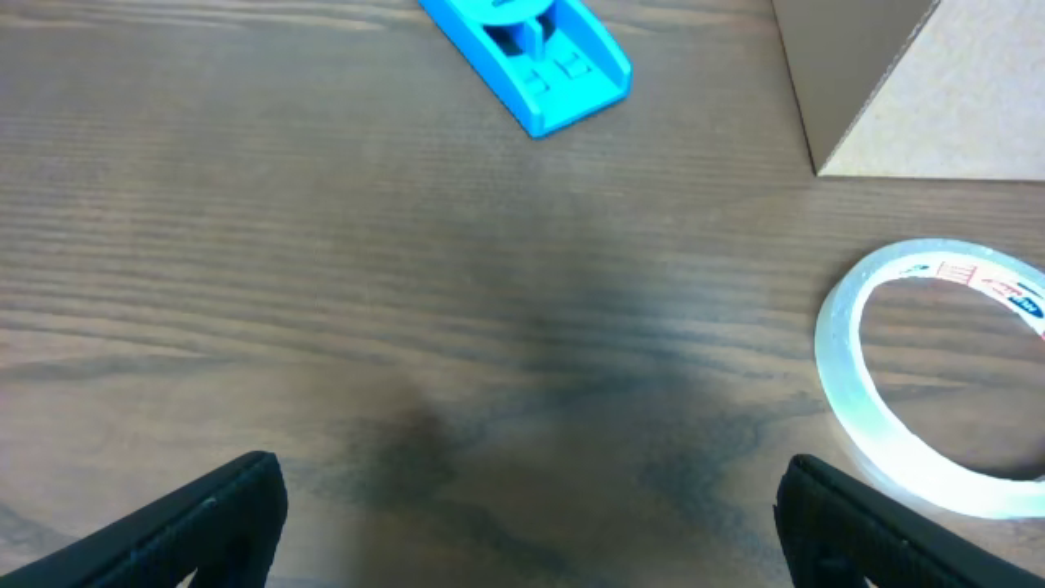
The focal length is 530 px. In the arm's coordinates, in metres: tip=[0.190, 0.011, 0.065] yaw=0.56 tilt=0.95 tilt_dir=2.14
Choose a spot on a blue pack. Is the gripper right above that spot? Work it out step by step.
Blue pack: at (542, 51)
Where the gripper would land: (528, 521)
Offset right in the image ≈ 0.006 m
Offset up in the image ≈ 0.196 m
Image right, in the arm's axes = (cos(yaw), sin(yaw)) = (cos(0.56), sin(0.56)) = (0.847, 0.531)
Image up, in the arm's axes = (-sin(yaw), cos(yaw)) = (-0.531, 0.847)
Move = offset right · image right + offset up · image up = 0.006 · (0.847, 0.531) + 0.196 · (-0.531, 0.847) = (-0.099, 0.169) m
New position = tip + move = (0.190, 0.011) + (-0.099, 0.169) = (0.091, 0.180) m
Distance to move = √((-0.099)² + 0.169²) = 0.196 m
Lined up (within 0.02 m)? 0.196 ≥ 0.02, so no
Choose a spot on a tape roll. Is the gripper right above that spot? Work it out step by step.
Tape roll: at (964, 490)
Where the gripper would land: (528, 521)
Offset right in the image ≈ 0.128 m
Offset up in the image ≈ 0.007 m
Image right, in the arm's axes = (cos(yaw), sin(yaw)) = (cos(0.56), sin(0.56)) = (0.847, 0.531)
Image up, in the arm's axes = (-sin(yaw), cos(yaw)) = (-0.531, 0.847)
Move = offset right · image right + offset up · image up = 0.128 · (0.847, 0.531) + 0.007 · (-0.531, 0.847) = (0.105, 0.074) m
New position = tip + move = (0.190, 0.011) + (0.105, 0.074) = (0.295, 0.085) m
Distance to move = √(0.105² + 0.074²) = 0.128 m
Lined up (within 0.02 m)? 0.128 ≥ 0.02, so no
